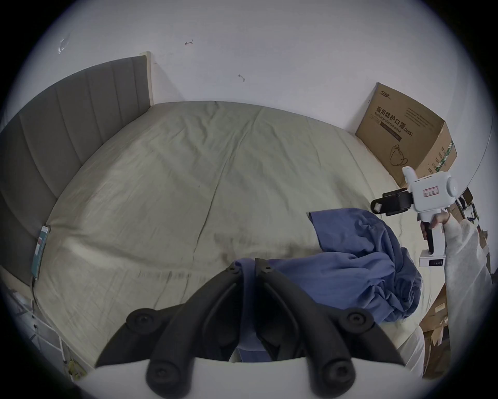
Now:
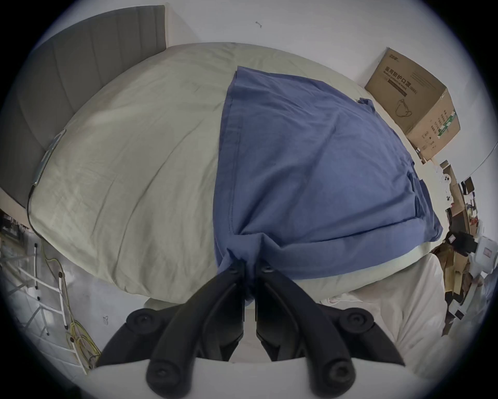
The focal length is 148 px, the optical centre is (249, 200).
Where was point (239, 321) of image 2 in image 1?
on the gripper
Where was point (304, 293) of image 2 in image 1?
on the gripper
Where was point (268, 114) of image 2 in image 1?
hidden
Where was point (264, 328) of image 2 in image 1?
on the gripper
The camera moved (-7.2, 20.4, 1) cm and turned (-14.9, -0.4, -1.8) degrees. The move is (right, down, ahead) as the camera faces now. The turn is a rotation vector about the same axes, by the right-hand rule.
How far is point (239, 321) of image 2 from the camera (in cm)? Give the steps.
Same point in image 1: it moves with the camera, so can't triangulate
Depth by eye ≈ 7.7 cm
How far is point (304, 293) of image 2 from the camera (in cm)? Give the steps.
Same point in image 1: it moves with the camera, so can't triangulate
Depth by eye ≈ 6.3 cm
